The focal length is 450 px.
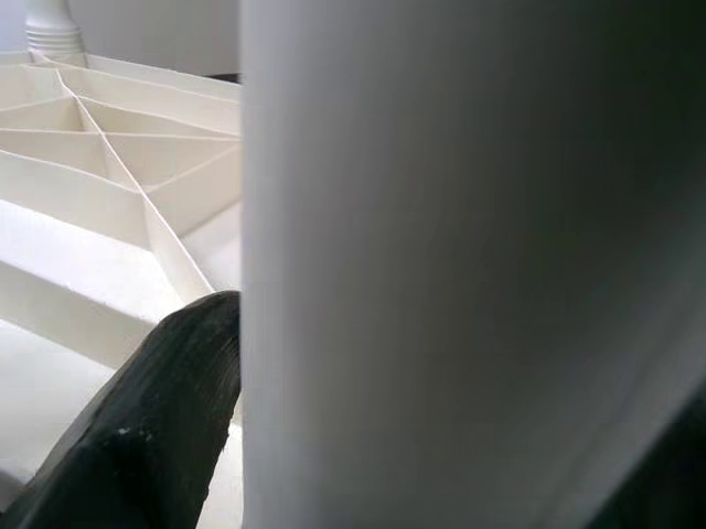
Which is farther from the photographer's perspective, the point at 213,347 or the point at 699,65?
the point at 213,347

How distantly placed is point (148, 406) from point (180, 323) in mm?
13

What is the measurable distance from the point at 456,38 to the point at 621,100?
0.056 feet

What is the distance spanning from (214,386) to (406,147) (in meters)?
0.05

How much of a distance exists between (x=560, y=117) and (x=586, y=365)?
29mm

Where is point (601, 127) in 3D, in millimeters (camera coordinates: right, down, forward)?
(23, -12, 42)

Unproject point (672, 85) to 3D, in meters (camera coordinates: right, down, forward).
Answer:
(0.030, -0.016, 0.041)

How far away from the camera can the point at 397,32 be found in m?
0.07

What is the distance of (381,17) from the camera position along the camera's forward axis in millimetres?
71

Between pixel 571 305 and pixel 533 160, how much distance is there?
1.7cm

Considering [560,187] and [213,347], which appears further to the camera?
[213,347]

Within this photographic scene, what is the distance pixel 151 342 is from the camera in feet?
0.23

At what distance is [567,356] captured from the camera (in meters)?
0.05

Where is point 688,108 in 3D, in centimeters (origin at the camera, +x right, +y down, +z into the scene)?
(3.2, -1.4, 4.2)

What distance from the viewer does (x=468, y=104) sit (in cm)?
4.4

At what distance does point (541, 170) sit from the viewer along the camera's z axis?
4.2cm

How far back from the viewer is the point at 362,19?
0.08 m

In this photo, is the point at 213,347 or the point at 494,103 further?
the point at 213,347

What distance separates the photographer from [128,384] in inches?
2.39

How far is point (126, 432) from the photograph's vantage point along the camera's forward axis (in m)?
0.06
